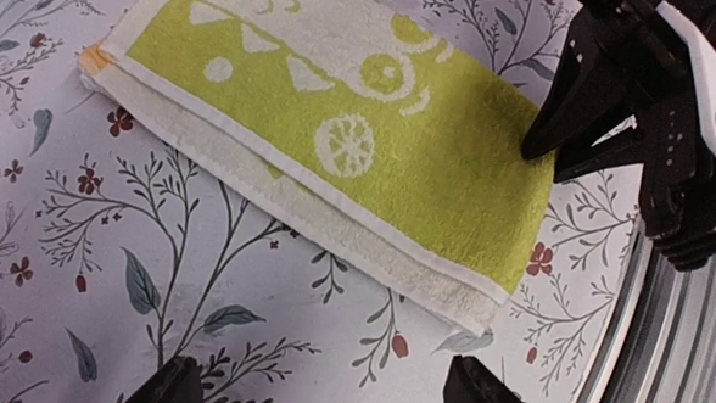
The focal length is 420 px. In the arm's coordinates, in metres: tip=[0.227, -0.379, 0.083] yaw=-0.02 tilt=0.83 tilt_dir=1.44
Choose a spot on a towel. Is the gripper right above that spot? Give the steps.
Towel: at (343, 117)
Spot straight below the gripper: (303, 358)
Error right in the image ~ 0.017 m
Error up in the image ~ 0.108 m
Image right, in the arm's axes = (cos(yaw), sin(yaw)) = (cos(-0.02), sin(-0.02)) = (1.000, -0.020)
Image up, in the arm's axes = (-sin(yaw), cos(yaw)) = (0.020, 1.000)
Move = error right * image right + error up * image up = 0.017 * (1.000, -0.020) + 0.108 * (0.020, 1.000) = (0.019, 0.108) m
Target = tip + move = (0.227, -0.379) + (0.019, 0.108) = (0.246, -0.271) m
Distance to move = sqrt(0.019**2 + 0.108**2) = 0.110 m
Lined up (within 0.02 m)? 0.110 >= 0.02, so no
